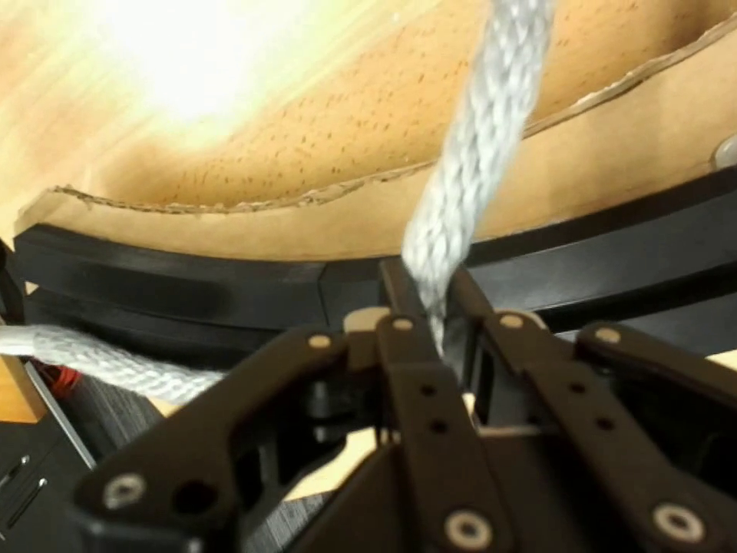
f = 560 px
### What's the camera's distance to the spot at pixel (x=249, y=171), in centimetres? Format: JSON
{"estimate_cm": 29.8}

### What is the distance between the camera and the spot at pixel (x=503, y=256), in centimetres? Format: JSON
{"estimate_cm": 21.9}

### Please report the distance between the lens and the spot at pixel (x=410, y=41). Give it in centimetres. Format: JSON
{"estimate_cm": 25.1}

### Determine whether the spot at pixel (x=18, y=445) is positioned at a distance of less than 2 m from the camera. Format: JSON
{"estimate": true}

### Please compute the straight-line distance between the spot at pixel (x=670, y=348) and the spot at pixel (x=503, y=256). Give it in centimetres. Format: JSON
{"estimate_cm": 10.3}

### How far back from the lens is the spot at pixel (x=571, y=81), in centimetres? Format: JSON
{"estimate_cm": 24.6}

